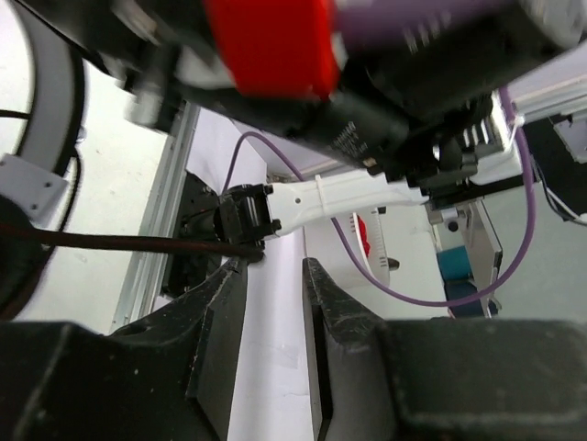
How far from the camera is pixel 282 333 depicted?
711 mm

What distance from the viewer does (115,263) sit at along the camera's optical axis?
412 mm

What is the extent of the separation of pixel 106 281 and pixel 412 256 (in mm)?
2138

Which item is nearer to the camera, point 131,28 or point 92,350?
point 92,350

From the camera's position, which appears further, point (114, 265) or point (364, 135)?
point (114, 265)

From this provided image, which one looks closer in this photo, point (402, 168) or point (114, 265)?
point (402, 168)

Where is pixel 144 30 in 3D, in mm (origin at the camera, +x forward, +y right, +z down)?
(108, -43, -58)

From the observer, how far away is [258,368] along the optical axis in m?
0.61

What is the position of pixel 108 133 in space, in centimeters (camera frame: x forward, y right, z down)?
(45.1, -22.4, -11.4)

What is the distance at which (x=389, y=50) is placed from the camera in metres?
0.13

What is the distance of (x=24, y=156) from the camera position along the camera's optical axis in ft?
0.70

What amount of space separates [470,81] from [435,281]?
7.345 feet

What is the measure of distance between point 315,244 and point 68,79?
0.73 metres

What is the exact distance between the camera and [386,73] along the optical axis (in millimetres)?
134

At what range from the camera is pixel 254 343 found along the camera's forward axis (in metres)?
0.62

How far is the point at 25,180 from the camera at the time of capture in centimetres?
20.7

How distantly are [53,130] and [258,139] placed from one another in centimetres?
58.6

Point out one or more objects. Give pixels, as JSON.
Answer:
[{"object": "cable", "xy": [110, 242]}]
